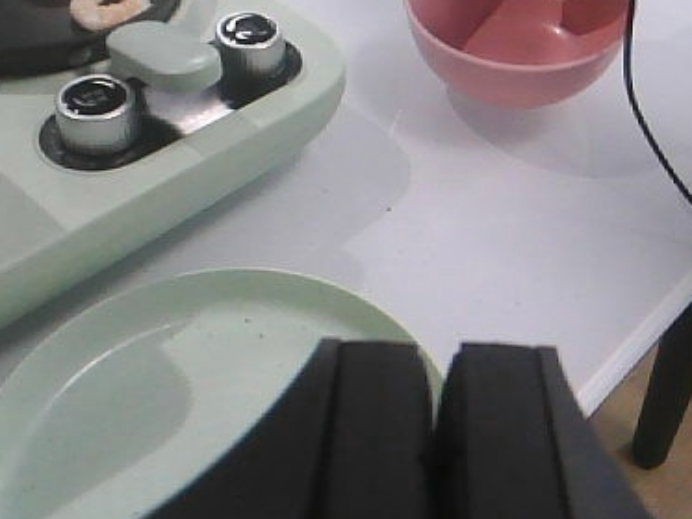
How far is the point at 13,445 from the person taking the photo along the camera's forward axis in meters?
0.37

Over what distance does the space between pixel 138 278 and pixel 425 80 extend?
0.22m

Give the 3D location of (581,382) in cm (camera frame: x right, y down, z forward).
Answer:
(10.8, 5.7, 41.2)

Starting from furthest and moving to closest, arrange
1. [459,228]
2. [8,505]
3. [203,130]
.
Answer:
[459,228], [203,130], [8,505]

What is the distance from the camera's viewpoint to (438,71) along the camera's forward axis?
50.2 centimetres

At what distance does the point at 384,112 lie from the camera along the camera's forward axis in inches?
20.96

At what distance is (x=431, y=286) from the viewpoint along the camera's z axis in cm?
44.6

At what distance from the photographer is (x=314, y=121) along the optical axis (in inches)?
17.86

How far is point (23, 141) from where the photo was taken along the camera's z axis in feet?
1.35

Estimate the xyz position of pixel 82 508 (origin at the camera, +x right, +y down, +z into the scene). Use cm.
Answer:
(-9.8, 9.3, 36.2)

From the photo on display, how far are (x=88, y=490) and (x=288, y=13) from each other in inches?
10.21

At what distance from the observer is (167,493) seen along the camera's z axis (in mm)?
367

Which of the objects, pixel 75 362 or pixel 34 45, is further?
pixel 34 45

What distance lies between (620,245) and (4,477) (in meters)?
0.30

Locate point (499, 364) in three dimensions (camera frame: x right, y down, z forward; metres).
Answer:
(0.018, 0.012, 0.108)

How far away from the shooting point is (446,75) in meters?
0.50

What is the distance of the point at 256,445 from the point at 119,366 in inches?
12.80

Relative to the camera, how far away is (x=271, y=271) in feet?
1.37

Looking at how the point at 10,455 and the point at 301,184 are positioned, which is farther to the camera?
the point at 301,184

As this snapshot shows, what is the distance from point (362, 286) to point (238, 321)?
0.206 feet

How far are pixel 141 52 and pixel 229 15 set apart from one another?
3.91 inches

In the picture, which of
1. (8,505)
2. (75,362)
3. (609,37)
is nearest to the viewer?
(8,505)
